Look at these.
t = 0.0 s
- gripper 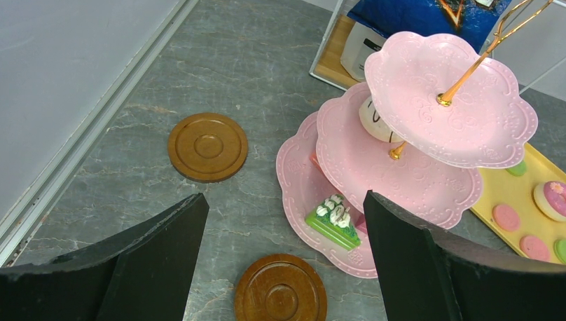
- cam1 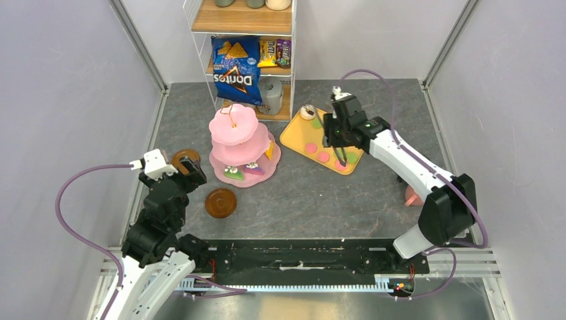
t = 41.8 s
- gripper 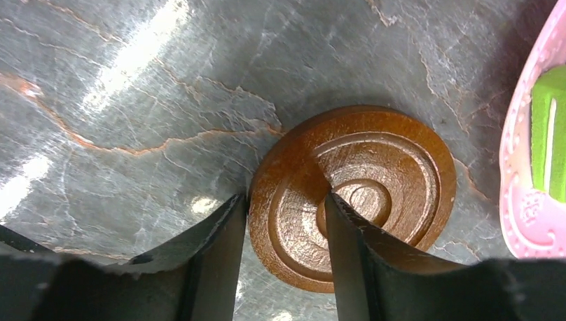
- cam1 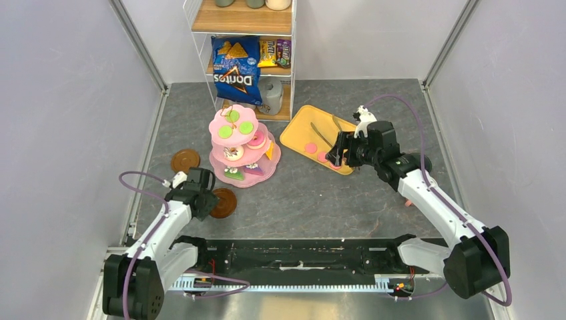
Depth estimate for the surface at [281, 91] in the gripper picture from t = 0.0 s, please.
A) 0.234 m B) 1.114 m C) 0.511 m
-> C) 0.511 m
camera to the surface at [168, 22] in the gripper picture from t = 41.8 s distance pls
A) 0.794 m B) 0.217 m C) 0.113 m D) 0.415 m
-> C) 0.113 m
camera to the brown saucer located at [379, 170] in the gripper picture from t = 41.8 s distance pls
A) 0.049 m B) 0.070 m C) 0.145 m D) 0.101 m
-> C) 0.145 m
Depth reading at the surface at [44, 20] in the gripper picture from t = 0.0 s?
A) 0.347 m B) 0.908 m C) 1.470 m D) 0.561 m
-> A) 0.347 m
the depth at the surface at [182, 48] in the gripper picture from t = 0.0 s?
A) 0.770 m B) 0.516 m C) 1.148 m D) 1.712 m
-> B) 0.516 m
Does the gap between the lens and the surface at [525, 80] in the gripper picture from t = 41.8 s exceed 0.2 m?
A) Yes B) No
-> B) No
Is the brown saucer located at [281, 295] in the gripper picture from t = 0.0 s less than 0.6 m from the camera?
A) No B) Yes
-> B) Yes
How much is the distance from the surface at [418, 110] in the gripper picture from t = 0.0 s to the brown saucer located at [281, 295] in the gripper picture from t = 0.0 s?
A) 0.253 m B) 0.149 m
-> A) 0.253 m
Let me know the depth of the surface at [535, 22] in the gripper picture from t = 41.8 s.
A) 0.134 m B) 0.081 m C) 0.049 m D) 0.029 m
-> A) 0.134 m
